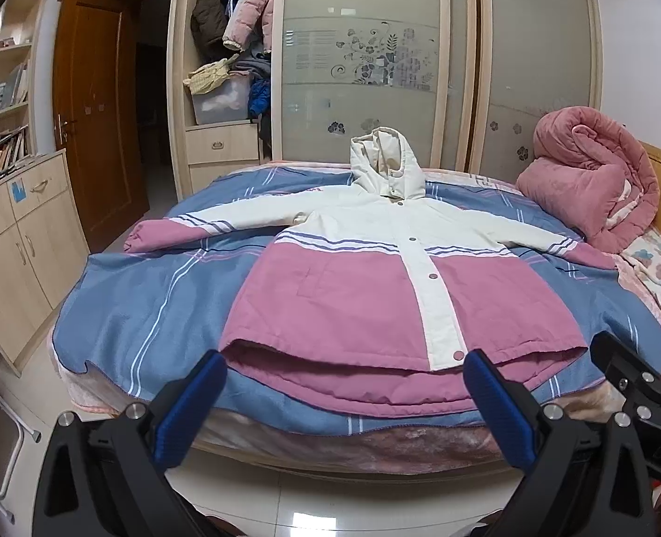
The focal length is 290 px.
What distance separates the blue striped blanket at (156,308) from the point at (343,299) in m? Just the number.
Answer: 0.278
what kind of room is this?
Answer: it looks like a bedroom with a tiled floor.
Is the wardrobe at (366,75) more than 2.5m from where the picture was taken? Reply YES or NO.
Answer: NO
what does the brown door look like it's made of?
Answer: wood, by the look of it
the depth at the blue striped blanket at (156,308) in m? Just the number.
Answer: 0.373
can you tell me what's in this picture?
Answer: a bedroom seen from between two dark gripper arms with blue pads, with a pink and cream hooded jacket spread out on a bed and a wardrobe behind it.
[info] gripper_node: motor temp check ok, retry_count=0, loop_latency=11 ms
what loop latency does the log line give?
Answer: 11 ms
